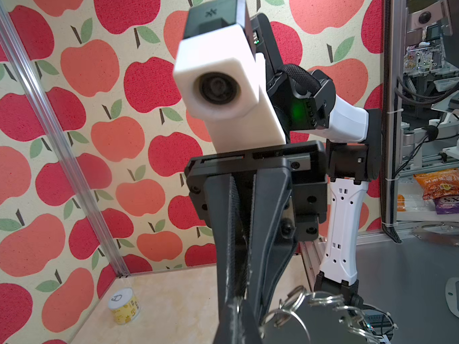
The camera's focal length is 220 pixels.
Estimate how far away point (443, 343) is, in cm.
45.3
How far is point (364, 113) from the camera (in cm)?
39.8
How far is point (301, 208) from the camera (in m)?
0.162
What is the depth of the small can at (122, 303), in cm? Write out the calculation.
Real size: about 9.2 cm
Edge pixels: (117, 291), (130, 320)
Apparent size = sqrt((130 - 117)^2 + (320 - 291)^2) = 32 px
Distance from the camera = focal length * real size / apparent size = 220 * 9.2 / 32 = 63.2 cm
